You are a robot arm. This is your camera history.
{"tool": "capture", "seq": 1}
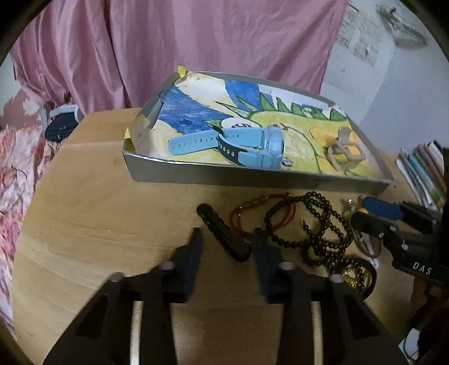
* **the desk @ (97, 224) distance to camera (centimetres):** 12
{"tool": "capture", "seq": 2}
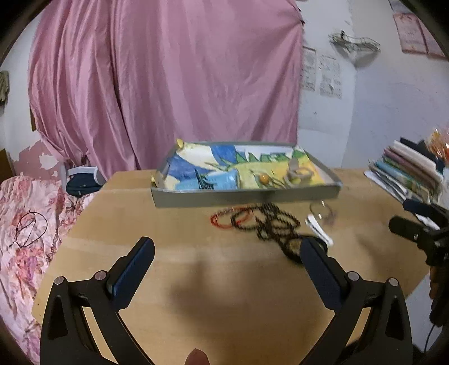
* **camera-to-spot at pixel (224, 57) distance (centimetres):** 66
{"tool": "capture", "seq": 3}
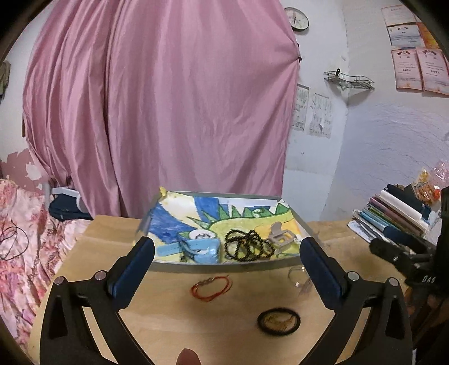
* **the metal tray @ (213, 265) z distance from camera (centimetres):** 25
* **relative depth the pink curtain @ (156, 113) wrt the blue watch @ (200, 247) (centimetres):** 46
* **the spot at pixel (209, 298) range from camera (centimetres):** 22
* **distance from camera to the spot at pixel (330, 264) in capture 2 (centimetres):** 7
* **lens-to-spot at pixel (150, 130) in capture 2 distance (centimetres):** 80
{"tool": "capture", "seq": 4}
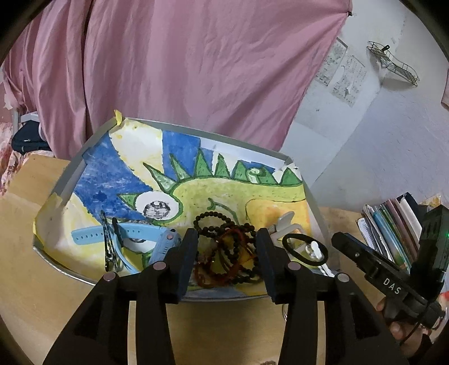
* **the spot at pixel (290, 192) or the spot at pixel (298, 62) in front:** spot at pixel (290, 192)
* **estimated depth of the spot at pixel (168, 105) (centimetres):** 63
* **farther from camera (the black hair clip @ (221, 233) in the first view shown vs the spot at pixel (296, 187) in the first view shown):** spot at pixel (296, 187) in the first view shown
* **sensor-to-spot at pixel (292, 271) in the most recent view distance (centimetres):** 7
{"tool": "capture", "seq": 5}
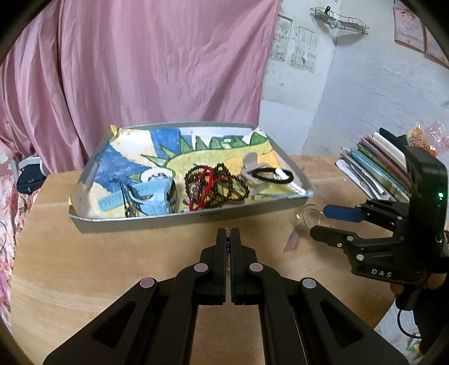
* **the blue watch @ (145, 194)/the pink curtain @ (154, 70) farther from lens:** pink curtain
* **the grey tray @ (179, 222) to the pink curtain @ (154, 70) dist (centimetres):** 70
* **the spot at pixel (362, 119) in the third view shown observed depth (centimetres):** 78
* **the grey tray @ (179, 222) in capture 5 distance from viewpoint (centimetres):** 20
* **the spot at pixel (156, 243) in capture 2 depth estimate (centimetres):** 21
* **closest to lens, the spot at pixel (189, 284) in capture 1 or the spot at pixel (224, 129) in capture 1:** spot at pixel (189, 284) in capture 1
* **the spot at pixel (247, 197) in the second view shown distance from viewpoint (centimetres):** 27
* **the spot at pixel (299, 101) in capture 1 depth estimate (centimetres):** 31
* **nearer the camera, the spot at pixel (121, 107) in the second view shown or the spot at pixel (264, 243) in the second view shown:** spot at pixel (264, 243) in the second view shown
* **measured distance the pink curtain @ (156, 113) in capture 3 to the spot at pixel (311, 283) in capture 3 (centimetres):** 90
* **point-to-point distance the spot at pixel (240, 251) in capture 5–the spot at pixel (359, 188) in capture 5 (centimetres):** 42
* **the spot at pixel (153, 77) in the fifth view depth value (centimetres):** 58
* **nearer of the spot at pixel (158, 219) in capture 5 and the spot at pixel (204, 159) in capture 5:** spot at pixel (158, 219) in capture 5
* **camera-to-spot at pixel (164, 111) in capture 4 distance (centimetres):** 65
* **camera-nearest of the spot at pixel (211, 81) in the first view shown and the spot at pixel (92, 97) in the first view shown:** spot at pixel (211, 81) in the first view shown
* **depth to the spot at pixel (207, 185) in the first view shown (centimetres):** 16
